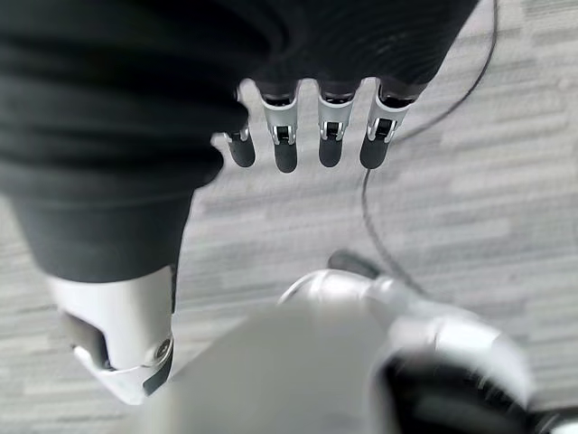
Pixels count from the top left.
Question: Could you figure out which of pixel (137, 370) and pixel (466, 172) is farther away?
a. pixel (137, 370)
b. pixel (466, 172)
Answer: b. pixel (466, 172)

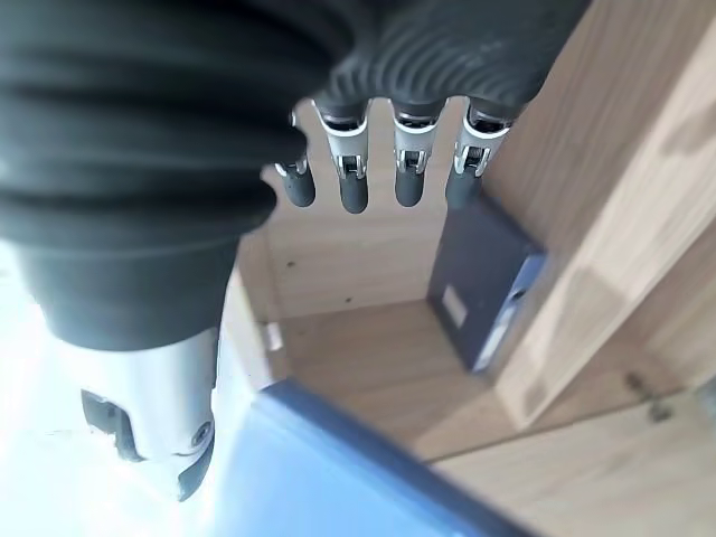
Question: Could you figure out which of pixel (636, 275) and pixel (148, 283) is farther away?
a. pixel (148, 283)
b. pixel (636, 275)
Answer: b. pixel (636, 275)

